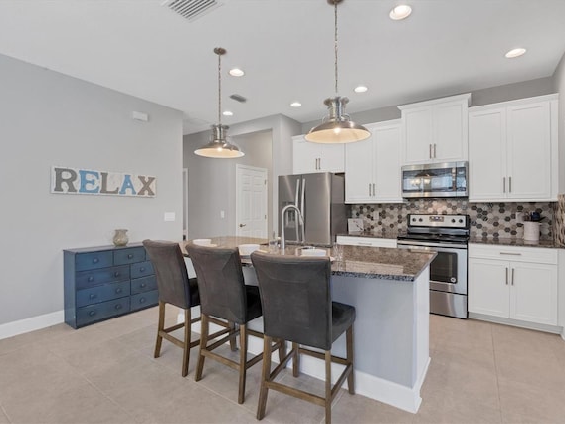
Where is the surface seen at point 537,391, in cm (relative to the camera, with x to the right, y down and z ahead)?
(177, 125, 204)

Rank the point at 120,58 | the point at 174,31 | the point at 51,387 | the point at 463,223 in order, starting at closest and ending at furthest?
the point at 51,387
the point at 174,31
the point at 120,58
the point at 463,223

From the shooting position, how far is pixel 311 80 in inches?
138

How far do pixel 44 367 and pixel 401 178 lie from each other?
4.20 meters

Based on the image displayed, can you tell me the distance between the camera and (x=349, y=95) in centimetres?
399

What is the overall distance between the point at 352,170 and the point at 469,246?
181 centimetres

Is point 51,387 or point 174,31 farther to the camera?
point 174,31

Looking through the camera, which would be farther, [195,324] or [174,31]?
[195,324]

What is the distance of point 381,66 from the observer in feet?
10.3

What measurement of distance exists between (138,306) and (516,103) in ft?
16.5

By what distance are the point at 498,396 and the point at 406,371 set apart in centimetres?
73

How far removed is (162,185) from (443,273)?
154 inches

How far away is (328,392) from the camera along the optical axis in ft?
5.41

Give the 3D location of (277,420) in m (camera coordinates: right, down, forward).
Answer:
(-0.03, 1.26, 1.79)

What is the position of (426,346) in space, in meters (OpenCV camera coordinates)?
(1.12, 1.05, 2.30)

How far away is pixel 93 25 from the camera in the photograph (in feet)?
8.13

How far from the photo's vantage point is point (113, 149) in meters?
3.82

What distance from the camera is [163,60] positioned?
3048 mm

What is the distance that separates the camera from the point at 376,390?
6.45ft

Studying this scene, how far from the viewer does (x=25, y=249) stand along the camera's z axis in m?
3.11

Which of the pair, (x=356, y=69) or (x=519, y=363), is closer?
(x=519, y=363)

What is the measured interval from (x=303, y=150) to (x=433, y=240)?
2.34 meters

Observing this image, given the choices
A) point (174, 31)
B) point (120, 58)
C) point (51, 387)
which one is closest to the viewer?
point (51, 387)
